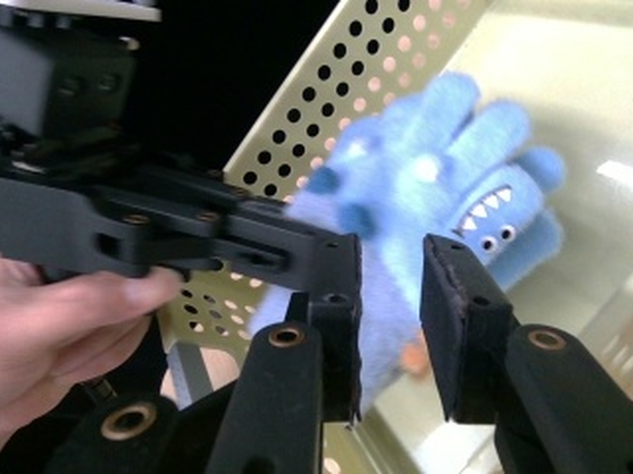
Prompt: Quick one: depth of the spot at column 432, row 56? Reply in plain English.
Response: The spot at column 432, row 56 lies at roughly 10.5 inches from the camera.

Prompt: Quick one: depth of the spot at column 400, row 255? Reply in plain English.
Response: The spot at column 400, row 255 lies at roughly 5.5 inches from the camera.

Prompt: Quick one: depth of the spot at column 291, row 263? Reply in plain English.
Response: The spot at column 291, row 263 lies at roughly 5.9 inches from the camera.

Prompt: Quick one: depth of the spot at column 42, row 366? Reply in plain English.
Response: The spot at column 42, row 366 lies at roughly 6.8 inches from the camera.

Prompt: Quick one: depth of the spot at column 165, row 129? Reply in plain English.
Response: The spot at column 165, row 129 lies at roughly 16.0 inches from the camera.

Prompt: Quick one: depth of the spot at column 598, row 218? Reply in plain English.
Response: The spot at column 598, row 218 lies at roughly 6.9 inches from the camera.

